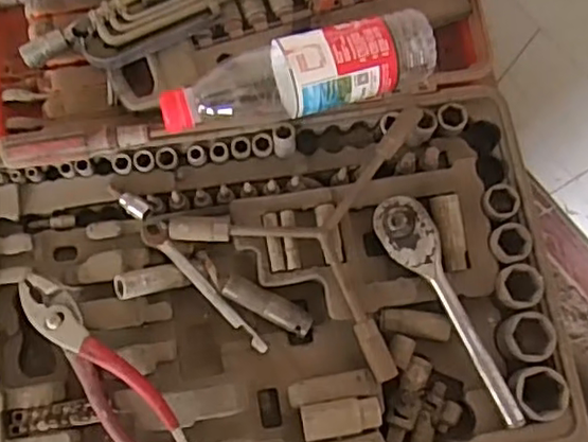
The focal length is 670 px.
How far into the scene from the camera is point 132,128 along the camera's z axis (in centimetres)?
55.6

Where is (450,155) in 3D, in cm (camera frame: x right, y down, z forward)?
(13.9, -5.8, 59.9)

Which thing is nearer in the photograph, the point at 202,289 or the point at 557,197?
the point at 202,289

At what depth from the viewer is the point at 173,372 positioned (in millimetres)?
553

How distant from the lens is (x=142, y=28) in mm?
584

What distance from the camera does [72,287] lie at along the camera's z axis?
557mm

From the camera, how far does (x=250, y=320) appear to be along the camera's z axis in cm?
56.3

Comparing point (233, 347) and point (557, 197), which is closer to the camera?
point (233, 347)

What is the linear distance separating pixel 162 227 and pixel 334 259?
14.8cm

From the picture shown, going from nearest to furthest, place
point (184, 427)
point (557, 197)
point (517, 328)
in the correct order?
point (184, 427) < point (517, 328) < point (557, 197)

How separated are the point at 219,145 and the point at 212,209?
0.055 meters

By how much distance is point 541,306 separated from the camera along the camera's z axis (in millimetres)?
559

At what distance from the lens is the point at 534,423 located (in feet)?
1.785

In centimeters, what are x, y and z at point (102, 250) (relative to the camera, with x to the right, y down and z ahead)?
(-16.1, 2.5, 56.5)

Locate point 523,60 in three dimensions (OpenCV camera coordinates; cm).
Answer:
(35.9, -25.0, 105.2)

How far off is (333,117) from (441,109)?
0.096 metres

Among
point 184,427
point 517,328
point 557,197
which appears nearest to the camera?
point 184,427

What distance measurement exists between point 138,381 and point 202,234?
126 millimetres

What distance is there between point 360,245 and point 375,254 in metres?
0.015

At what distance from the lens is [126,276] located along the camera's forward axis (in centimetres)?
53.8

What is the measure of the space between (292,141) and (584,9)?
50.3 centimetres

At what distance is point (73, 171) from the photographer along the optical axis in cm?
57.0

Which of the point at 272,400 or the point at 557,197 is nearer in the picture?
the point at 272,400
